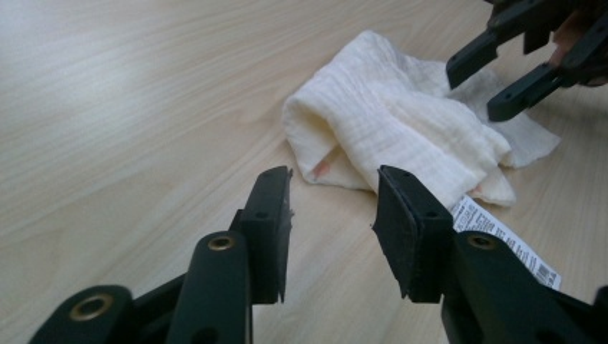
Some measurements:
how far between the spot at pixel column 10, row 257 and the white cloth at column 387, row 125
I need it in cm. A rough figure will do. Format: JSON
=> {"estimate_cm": 20}
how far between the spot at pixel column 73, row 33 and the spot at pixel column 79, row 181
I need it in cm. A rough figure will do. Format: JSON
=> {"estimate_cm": 15}
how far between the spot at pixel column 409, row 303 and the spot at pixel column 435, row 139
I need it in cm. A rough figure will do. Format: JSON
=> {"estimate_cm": 10}
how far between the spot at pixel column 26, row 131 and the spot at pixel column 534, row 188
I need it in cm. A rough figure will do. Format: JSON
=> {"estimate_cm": 33}
